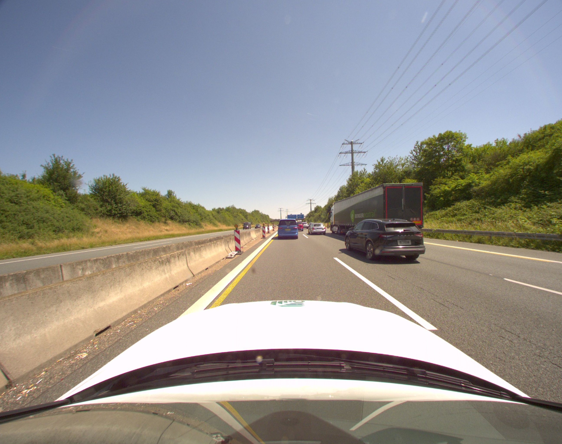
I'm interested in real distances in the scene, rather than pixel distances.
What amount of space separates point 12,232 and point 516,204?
4159cm

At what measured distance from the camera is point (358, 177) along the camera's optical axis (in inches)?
2368

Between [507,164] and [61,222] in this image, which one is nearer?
[507,164]

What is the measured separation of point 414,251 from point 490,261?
2855 mm

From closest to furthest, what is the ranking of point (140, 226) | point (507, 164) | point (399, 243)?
point (399, 243) → point (507, 164) → point (140, 226)

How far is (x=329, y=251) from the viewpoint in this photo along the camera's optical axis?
421 inches

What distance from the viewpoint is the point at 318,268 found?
6.94 m

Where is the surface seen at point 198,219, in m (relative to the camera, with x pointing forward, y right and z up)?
(58.06, -23.75, 0.28)

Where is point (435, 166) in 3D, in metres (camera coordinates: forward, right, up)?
(30.12, 21.53, 7.68)

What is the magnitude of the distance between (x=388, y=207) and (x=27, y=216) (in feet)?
108

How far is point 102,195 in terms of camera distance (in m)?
33.2

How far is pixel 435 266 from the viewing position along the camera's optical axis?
6.84m

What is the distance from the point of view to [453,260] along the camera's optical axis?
774cm

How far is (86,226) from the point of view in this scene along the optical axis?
26.6 metres

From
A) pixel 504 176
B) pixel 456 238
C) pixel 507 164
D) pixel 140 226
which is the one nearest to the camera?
pixel 456 238

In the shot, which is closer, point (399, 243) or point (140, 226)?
point (399, 243)

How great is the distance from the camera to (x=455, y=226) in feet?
55.5

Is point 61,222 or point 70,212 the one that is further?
point 70,212

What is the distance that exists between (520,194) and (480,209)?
2.66 metres

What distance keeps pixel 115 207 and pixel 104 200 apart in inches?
88.8

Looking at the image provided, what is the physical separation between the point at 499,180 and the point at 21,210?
44248 mm

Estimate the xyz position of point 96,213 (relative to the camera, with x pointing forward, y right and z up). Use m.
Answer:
(31.30, -27.99, 1.06)

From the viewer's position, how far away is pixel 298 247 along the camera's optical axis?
12564mm
